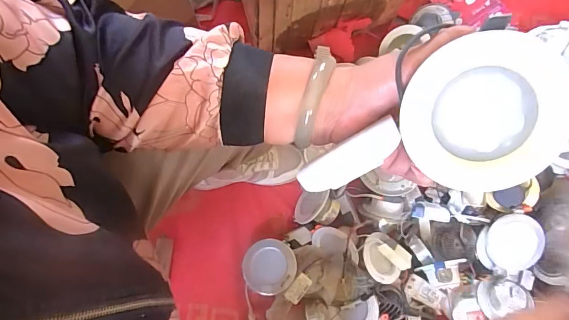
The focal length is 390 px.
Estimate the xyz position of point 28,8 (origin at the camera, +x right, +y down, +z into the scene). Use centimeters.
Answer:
(-16.1, -9.5, 24.6)

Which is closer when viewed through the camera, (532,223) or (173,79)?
(173,79)

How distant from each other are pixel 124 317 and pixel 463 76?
266 millimetres

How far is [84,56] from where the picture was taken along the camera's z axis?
0.27 meters

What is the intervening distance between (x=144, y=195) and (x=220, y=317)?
1.462 ft

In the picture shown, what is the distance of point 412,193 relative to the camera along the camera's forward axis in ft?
2.50

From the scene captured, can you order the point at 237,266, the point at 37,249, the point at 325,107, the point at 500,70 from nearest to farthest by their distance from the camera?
the point at 37,249
the point at 500,70
the point at 325,107
the point at 237,266

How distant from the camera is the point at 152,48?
286mm

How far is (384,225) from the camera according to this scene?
2.525 feet

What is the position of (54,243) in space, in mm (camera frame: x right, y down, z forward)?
(-129, 47, 220)

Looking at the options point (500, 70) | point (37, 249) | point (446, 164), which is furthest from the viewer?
point (446, 164)

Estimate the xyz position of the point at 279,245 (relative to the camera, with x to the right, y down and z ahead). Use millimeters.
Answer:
(-9, 163, 755)

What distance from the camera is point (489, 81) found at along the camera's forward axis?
254 millimetres

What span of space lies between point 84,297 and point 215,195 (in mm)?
591

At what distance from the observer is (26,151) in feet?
0.72

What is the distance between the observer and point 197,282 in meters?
0.78

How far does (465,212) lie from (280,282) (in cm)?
36.8

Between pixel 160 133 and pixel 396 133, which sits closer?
pixel 396 133

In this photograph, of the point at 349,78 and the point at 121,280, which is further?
the point at 349,78

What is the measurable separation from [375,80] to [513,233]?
1.885 ft

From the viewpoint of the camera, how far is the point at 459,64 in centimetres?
25.3

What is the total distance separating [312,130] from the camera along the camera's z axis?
316mm

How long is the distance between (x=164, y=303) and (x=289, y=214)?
0.53 meters
